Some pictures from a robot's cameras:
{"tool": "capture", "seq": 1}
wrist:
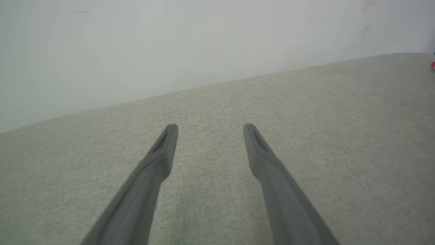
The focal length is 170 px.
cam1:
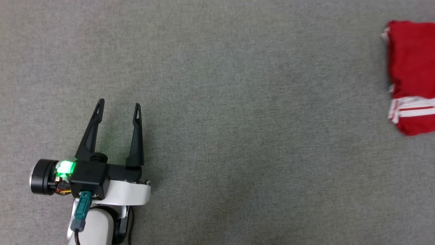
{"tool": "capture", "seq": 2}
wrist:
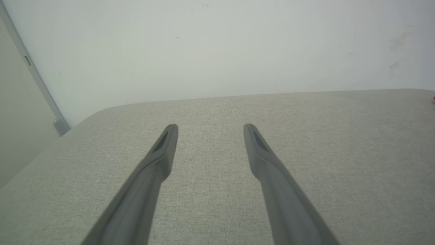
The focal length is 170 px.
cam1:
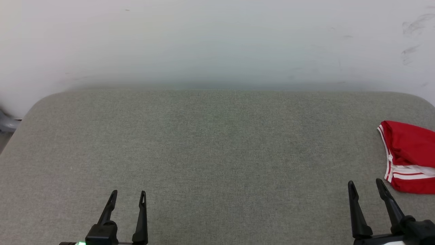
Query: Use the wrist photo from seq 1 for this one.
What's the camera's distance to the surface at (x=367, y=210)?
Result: 11.0 centimeters
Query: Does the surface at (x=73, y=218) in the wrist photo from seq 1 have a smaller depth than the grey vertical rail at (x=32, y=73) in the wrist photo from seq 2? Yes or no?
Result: yes
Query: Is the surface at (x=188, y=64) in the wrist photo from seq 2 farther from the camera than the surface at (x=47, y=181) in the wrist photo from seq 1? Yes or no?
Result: yes
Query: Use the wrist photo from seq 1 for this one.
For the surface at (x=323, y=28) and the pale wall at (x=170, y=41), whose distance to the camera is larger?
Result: the surface at (x=323, y=28)
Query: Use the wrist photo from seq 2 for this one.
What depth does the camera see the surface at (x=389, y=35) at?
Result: 57.8 centimeters
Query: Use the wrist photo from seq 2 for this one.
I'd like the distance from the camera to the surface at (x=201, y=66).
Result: 64.5 centimeters
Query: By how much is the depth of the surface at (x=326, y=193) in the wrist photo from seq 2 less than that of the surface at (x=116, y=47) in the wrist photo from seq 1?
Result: 21.0 centimeters
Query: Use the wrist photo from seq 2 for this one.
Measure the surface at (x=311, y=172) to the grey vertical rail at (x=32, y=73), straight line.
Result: 100.9 centimeters
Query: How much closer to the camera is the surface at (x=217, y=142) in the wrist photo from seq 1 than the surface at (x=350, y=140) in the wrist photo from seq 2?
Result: 9.6 centimeters
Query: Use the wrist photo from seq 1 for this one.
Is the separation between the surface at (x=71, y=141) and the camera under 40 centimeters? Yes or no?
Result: yes
